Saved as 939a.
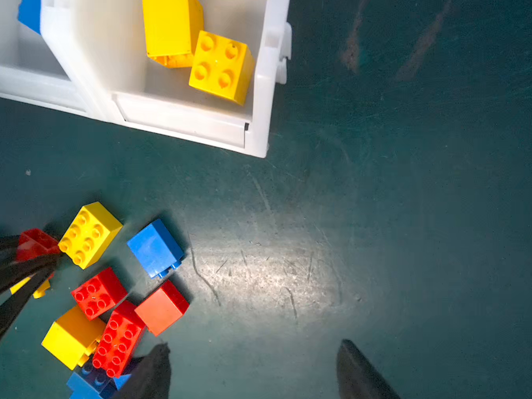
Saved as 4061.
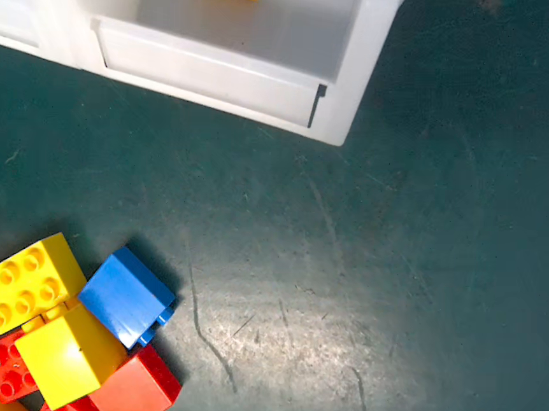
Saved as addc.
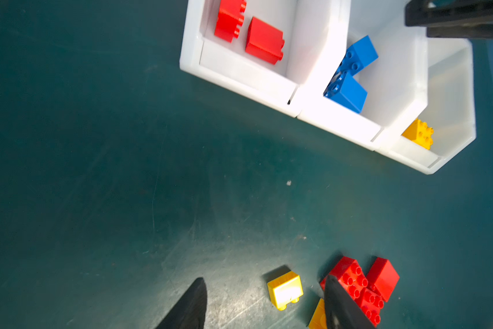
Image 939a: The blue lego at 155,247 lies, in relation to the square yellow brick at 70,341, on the right side of it in the image.
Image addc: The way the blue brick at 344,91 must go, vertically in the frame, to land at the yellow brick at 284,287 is down.
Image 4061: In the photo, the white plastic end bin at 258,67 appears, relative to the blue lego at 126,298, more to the right.
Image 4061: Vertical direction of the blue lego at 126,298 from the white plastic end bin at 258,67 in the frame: down
